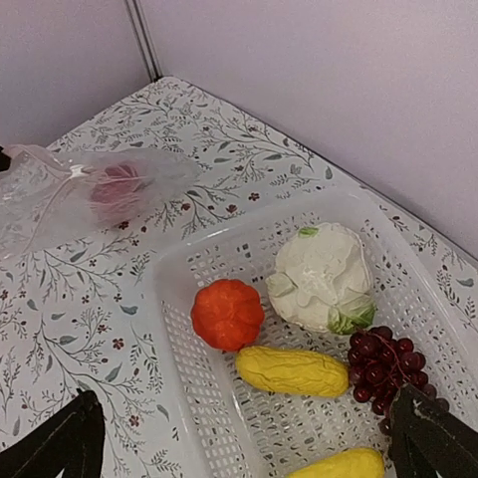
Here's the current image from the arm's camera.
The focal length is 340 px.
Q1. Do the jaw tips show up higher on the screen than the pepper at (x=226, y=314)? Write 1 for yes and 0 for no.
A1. 0

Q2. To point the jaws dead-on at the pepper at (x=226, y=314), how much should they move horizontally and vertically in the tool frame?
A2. 1.7 cm to the left; 12.9 cm down

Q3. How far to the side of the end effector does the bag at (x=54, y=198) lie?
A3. 15.5 cm to the left

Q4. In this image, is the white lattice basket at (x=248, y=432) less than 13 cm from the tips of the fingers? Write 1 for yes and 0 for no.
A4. 0

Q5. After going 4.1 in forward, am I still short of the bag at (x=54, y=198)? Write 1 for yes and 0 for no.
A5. 1

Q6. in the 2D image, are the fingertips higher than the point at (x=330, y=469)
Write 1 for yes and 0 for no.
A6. 1

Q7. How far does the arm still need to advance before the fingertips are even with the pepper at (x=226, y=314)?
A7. Roughly 21.3 cm

